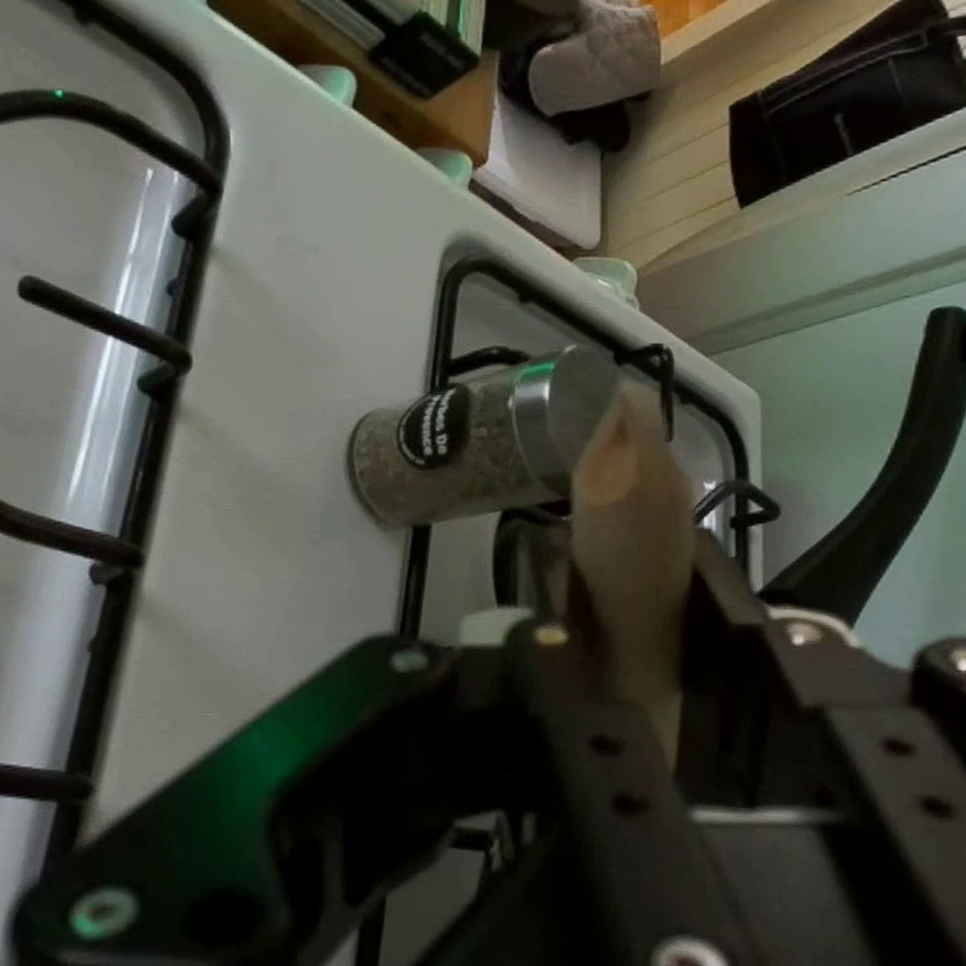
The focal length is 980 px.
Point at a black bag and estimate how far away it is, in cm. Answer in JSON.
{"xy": [888, 82], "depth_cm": 137.9}
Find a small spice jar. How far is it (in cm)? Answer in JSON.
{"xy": [471, 451], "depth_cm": 29.4}
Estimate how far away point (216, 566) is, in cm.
29.4
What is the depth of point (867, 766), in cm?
9.3
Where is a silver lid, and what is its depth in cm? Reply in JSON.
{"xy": [566, 380], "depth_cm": 28.1}
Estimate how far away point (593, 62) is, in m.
1.676
